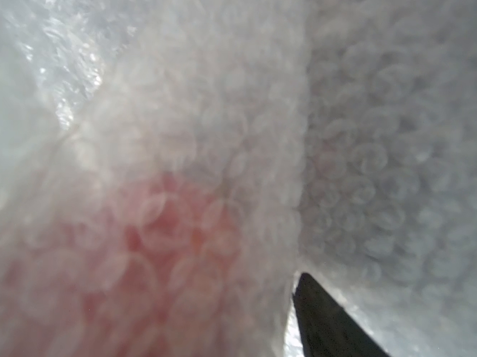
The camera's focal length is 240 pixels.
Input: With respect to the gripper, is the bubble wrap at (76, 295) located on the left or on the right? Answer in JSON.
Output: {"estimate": "left"}
